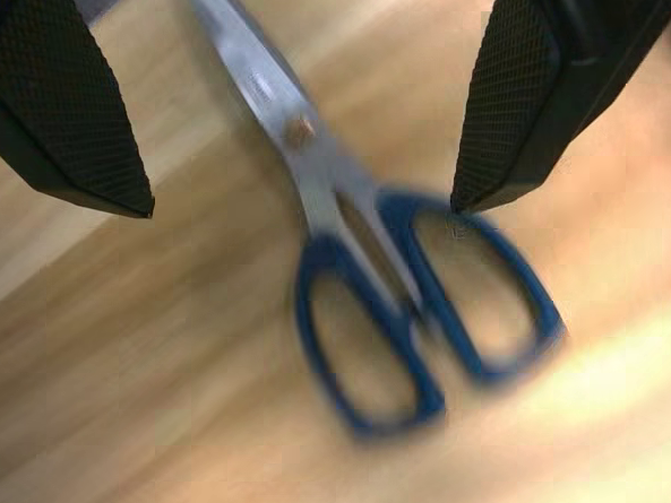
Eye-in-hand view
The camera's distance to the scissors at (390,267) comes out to 6 in.
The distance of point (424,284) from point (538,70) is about 4 in.
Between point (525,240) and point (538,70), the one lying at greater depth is point (525,240).
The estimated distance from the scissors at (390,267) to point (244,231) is 2 in.
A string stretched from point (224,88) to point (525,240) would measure 5 in.
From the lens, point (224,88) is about 6 in away.
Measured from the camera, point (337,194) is 6 in away.
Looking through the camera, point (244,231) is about 6 in away.
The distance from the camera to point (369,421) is 6 in.
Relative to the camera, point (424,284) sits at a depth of 6 in.
